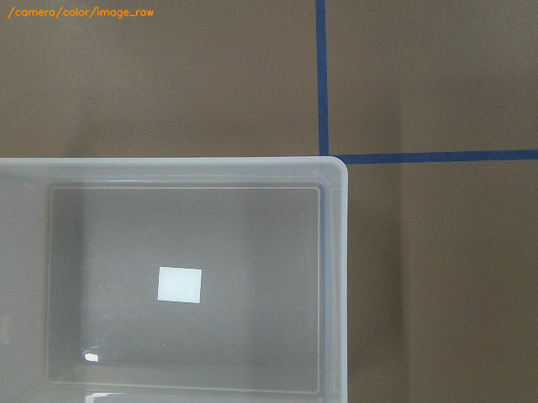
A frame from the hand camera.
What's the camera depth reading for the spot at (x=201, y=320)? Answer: About 40.9 cm
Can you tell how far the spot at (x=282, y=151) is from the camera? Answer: About 41.1 cm
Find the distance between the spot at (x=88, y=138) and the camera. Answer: About 42.5 cm
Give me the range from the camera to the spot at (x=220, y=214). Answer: About 41.1 cm
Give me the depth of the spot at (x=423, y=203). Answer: About 39.9 cm
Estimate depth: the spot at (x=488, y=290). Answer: About 39.1 cm
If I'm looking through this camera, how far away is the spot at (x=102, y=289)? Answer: About 41.7 cm
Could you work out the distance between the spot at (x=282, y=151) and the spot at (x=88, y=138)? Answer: About 21.1 cm
